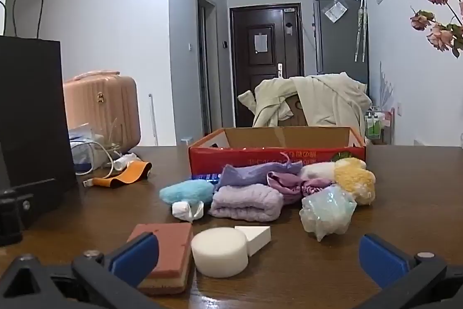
true distance the cardboard box at x=207, y=154 to the plastic bag at x=326, y=212: 28.8 cm
the plastic bag at x=326, y=212 - width: 6.9 cm
further back: the white foam cylinder at x=218, y=249 or the cardboard box at x=207, y=154: the cardboard box
the plastic bag at x=326, y=212 distance to camera: 34.4 cm
